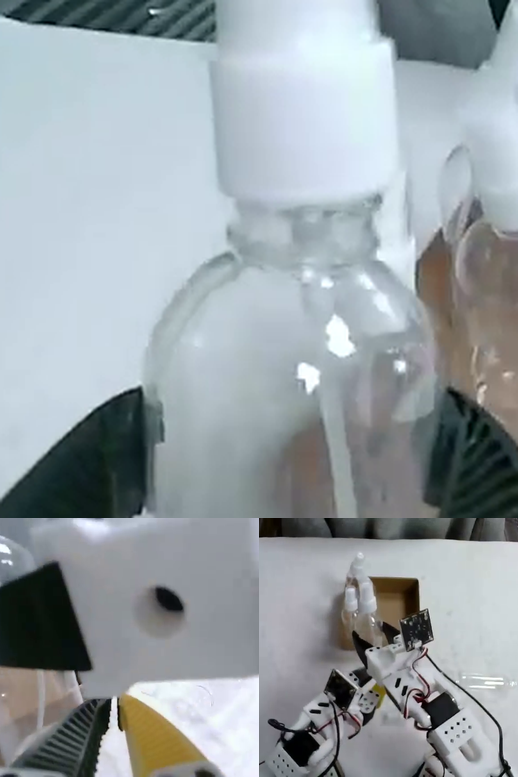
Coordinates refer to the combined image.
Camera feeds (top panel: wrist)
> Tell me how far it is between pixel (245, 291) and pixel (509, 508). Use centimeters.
4.5 cm.
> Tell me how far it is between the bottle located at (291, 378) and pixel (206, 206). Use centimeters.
31.4 cm.
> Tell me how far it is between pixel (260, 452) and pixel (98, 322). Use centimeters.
27.1 cm.
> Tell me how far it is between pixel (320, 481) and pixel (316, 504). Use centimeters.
0.4 cm.
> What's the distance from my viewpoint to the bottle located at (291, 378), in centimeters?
11.4 cm.
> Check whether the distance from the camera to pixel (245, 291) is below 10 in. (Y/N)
Y.
